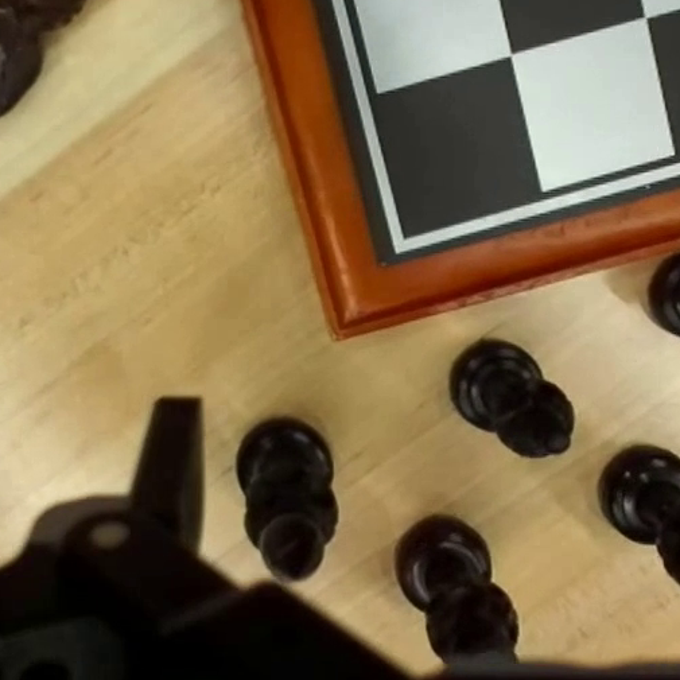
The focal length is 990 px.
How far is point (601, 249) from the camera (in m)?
0.297
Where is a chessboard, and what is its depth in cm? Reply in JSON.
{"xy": [624, 49], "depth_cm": 28.2}
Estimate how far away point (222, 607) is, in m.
0.094
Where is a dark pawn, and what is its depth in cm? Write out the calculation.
Position in the image: (511, 401)
Edges: (485, 430), (541, 374)
Size in the image = sqrt((541 - 485)^2 + (430 - 374)^2) = 79 px
Real size: about 2.2 cm
Distance from the camera = focal length * real size / size in the image = 990 * 2.2 / 79 = 27.6 cm
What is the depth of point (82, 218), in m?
0.305
